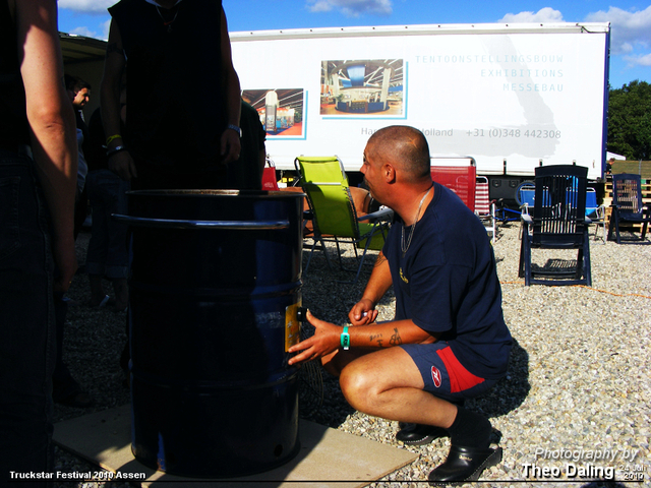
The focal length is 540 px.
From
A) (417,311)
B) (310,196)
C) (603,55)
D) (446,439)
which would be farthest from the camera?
(603,55)

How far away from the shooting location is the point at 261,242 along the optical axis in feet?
5.89

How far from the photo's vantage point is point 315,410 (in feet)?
8.34

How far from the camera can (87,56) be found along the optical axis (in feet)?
29.4

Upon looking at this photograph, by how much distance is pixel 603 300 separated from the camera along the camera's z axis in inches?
205

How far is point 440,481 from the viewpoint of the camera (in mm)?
1951

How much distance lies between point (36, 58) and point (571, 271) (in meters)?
6.25

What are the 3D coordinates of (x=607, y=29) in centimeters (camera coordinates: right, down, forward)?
(547, -415, 1038)

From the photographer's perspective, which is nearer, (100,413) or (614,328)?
(100,413)

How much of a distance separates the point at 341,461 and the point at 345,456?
1.5 inches

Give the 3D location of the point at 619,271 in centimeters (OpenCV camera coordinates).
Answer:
(380, 36, 691)

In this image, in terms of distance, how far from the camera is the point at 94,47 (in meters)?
8.23

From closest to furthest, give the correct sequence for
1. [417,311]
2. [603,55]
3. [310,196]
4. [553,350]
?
[417,311], [553,350], [310,196], [603,55]

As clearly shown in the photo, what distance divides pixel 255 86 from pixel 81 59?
3.62 m

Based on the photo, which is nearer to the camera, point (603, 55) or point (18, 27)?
point (18, 27)

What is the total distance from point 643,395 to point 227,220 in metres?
2.46

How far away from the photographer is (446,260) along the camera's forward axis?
6.30 feet

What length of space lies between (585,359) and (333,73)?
29.6 ft

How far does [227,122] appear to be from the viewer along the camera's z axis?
97.1 inches

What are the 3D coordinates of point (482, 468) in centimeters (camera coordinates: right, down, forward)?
(60, 86, 205)

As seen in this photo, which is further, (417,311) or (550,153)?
(550,153)

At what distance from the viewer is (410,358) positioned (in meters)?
2.02

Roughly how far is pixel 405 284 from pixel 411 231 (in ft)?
0.74
